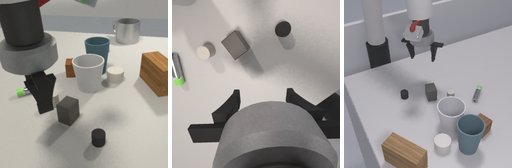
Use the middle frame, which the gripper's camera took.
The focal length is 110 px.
Query: Along the line the hand is pointing, how far ahead of the fingertips does the cap at (x=283, y=29) lie?
A. 40 mm
B. 82 mm
C. 20 mm
Result: B
Query: How far must the end effector travel sideways and vertically to aim directly at the block?
A. left 40 mm and down 56 mm
B. left 40 mm and up 56 mm
C. right 40 mm and up 56 mm
D. right 40 mm and down 56 mm
Result: B
Query: The block: how far in front of the fingers, along the direction the hand points?
A. 127 mm
B. 61 mm
Result: B
Query: what's the in-plane offset to the cap at (x=283, y=29) from the tool tip's line
A. left 38 mm and down 78 mm
B. right 38 mm and up 78 mm
C. left 38 mm and up 78 mm
D. right 38 mm and down 78 mm
Result: B
Query: Hey, is the battery within 100 mm of your fingertips right now?
A. No
B. Yes
Result: A
